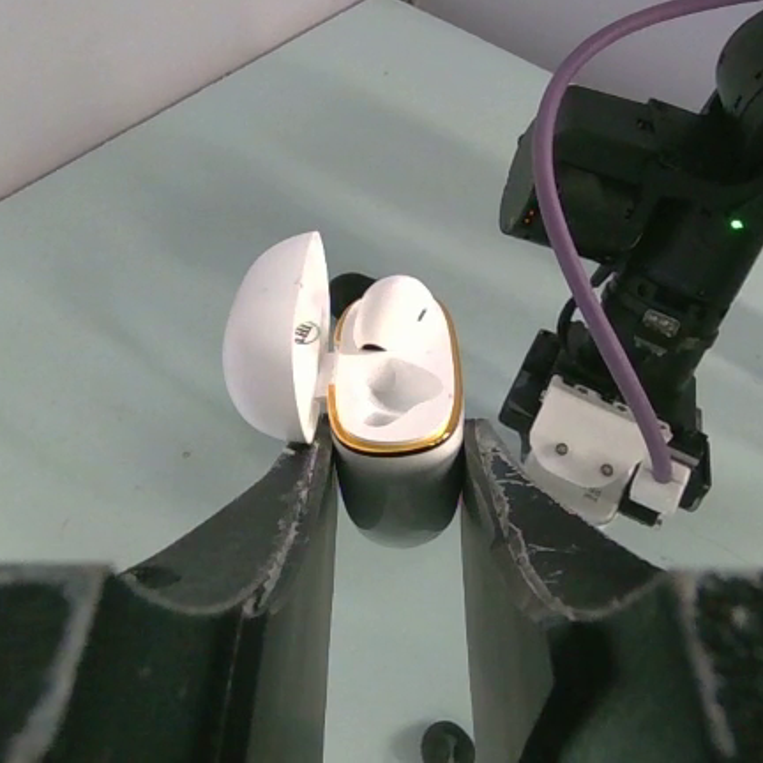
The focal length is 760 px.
spatial distance the lid at (281, 311) to the white charging case at (370, 373) (centimetres): 2
the lid at (281, 311) depth (from camera) (centimetres): 13
